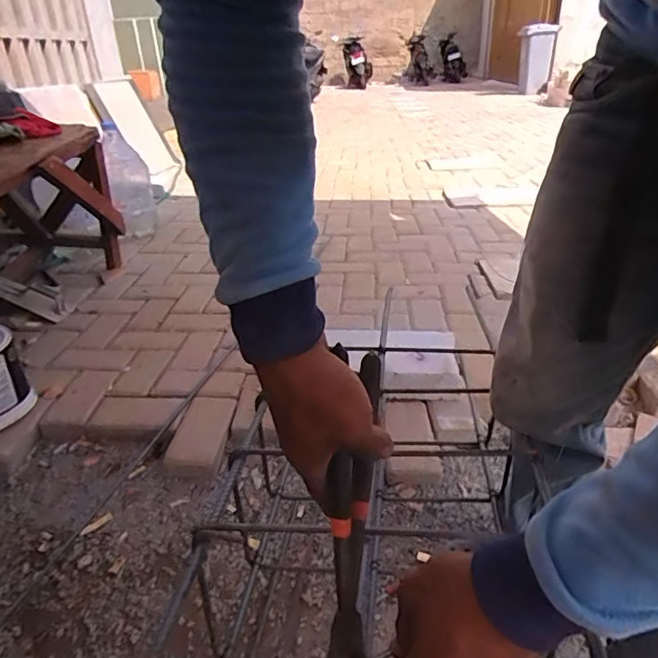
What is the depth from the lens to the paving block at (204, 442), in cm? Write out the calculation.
Opposite edges: (212, 397), (188, 477)
Actual span across the view: about 17.9 cm
Apparent span = sqrt((212 - 188)^2 + (477 - 397)^2) = 84 px
Focal length: about 510 px
Depth = focal length * actual span / apparent span = 510 * 17.9 / 84 = 108.7 cm
